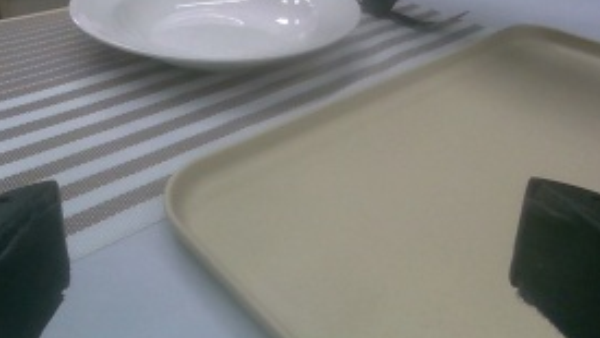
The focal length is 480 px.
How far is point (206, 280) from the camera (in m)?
0.193
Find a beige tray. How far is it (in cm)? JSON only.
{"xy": [348, 216], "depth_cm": 22.0}
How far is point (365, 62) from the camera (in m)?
0.360
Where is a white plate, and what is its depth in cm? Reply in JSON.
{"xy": [210, 14], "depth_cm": 40.5}
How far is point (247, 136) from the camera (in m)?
0.276
